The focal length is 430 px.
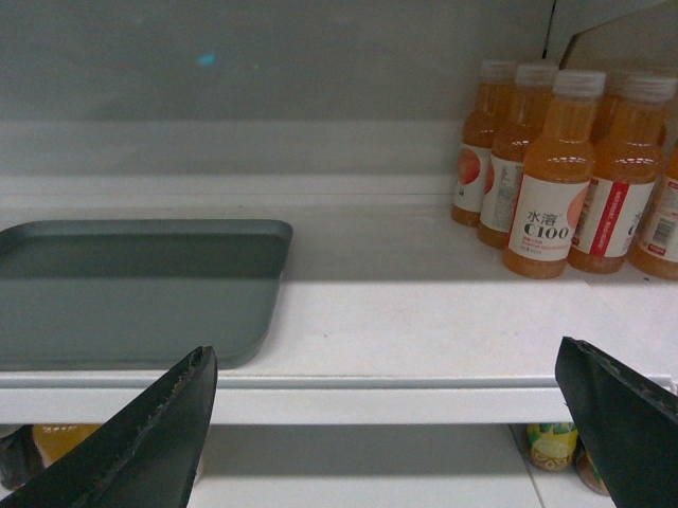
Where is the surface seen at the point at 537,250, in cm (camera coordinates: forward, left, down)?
(42.6, -19.2, -1.1)

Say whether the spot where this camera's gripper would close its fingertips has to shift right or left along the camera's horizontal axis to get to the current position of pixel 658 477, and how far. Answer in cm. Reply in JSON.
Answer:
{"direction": "right", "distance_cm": 4.5}

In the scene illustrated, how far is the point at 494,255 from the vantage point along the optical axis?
48.7 cm

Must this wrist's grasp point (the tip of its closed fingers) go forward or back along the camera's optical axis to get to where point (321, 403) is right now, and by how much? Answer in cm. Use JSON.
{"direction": "forward", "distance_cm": 20.9}

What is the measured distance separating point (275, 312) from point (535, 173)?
27.7cm

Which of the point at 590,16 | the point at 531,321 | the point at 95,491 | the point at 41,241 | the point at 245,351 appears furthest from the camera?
the point at 41,241

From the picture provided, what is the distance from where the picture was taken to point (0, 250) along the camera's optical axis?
483 mm

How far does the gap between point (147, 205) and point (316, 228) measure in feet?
0.846

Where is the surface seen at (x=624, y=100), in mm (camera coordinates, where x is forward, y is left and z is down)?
(398, -263, -152)

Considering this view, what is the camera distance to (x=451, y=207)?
576 mm

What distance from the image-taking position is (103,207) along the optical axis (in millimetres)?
608

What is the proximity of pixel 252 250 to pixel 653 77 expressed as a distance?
42.8cm

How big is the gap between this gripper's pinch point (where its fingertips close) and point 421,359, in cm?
24.2

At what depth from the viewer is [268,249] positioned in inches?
19.15

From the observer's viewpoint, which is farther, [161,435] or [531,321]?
[531,321]

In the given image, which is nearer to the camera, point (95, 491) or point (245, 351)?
point (95, 491)

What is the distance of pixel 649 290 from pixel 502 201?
17.3 centimetres

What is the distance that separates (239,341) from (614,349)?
30.6cm

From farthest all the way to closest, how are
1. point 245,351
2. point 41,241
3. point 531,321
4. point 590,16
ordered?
point 41,241 > point 590,16 > point 531,321 > point 245,351

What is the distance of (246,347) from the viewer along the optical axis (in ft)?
1.055

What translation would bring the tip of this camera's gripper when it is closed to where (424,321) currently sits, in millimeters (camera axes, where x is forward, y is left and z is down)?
(275, -60, 31)

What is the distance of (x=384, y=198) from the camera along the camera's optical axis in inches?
23.98

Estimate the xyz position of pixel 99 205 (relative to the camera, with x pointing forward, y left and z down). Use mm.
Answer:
(612, 359, -80)

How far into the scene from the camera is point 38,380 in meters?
0.314

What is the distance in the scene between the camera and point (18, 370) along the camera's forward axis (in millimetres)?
317

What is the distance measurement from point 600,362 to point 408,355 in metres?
0.254

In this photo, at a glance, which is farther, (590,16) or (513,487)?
(513,487)
